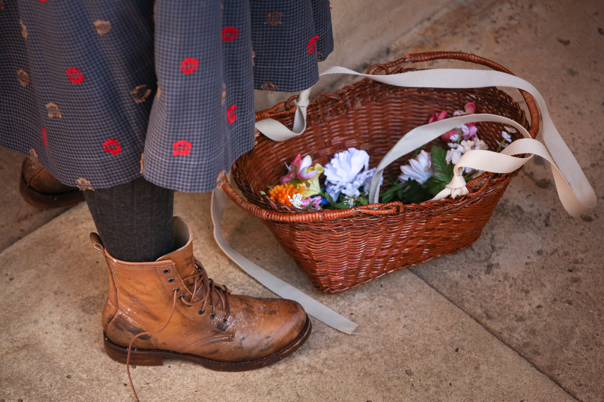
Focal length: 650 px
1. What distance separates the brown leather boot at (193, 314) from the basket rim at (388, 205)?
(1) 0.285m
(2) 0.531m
(1)
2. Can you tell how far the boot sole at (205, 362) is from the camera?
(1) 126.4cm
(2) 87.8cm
(2)
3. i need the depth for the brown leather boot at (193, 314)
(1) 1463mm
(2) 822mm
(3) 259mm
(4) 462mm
(2)
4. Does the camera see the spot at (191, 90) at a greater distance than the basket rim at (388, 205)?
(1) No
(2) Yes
(1)
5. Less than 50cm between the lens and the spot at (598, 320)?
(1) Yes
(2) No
(2)
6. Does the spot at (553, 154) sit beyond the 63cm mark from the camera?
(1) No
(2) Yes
(2)
